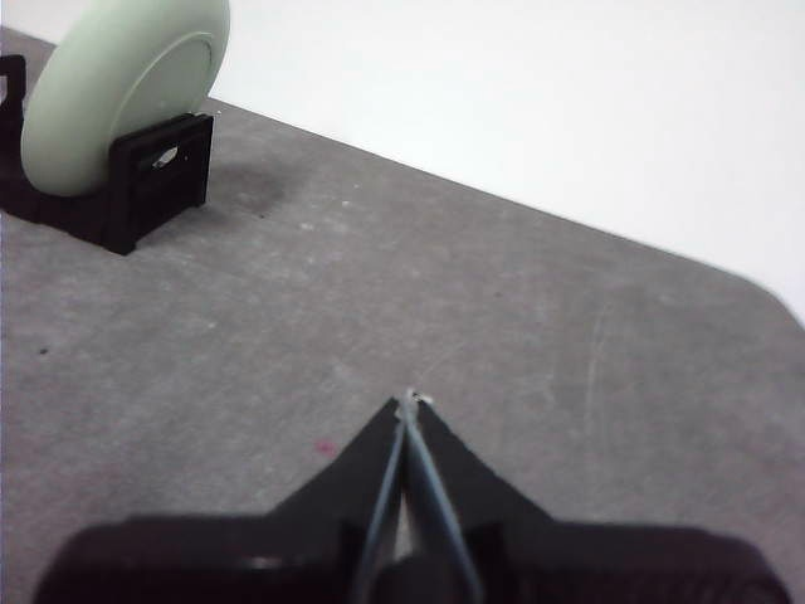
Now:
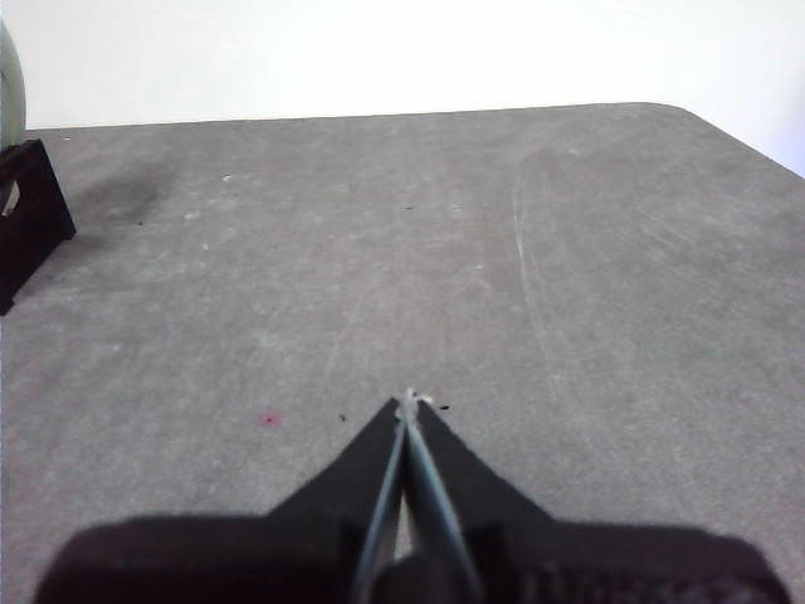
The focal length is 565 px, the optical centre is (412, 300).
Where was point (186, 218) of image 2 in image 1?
[302, 227]
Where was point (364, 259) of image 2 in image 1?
[446, 328]
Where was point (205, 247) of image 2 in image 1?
[311, 261]
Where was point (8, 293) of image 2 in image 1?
[134, 238]
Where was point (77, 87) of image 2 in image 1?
[245, 73]
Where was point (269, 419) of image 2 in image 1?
[324, 447]
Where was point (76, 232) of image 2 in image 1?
[205, 202]
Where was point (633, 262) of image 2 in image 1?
[694, 431]
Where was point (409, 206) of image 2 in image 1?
[499, 293]
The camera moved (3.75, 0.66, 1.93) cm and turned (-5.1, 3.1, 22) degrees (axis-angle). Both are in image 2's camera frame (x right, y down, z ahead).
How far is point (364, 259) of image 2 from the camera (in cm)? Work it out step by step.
Same point in image 1: (446, 328)
Lens distortion: small
Without the rotation = (446, 328) rotated by (5.1, -3.1, -22) degrees = (415, 270)
Disparity in x = 415 - 364 = 51 px
Pixels from centre = 415 - 412 = 3 px
Depth = (focal length · move right - pixels from centre · move ahead) / disparity = (565 · 3.75 - 3 · 1.93) / 51 = (2118.75 - 5.79) / 51 = 2112.96 / 51 = 41.4 cm
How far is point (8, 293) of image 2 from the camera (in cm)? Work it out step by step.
Same point in image 1: (134, 238)
Lens distortion: small
Without the rotation = (134, 238) rotated by (5.1, -3.1, -22) degrees = (81, 304)
Disparity in x = 81 - 8 = 73 px
Pixels from centre = 81 - 412 = -331 px
Depth = (focal length · move right - pixels from centre · move ahead) / disparity = (565 · 3.75 - (-331) · 1.93) / 73 = (2118.75 - (-638.83)) / 73 = 2757.58 / 73 = 37.8 cm
